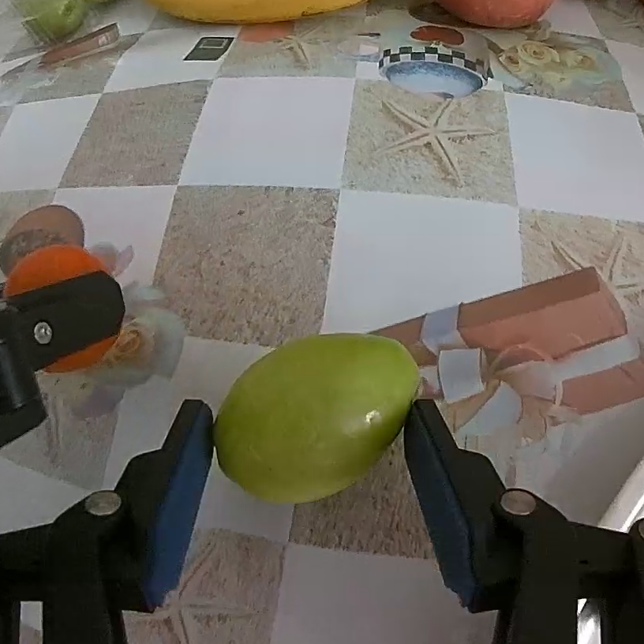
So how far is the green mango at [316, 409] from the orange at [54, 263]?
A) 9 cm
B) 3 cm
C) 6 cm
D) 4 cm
A) 9 cm
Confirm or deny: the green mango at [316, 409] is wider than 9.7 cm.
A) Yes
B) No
B) No
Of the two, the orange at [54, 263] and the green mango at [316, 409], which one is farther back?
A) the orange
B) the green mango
A) the orange
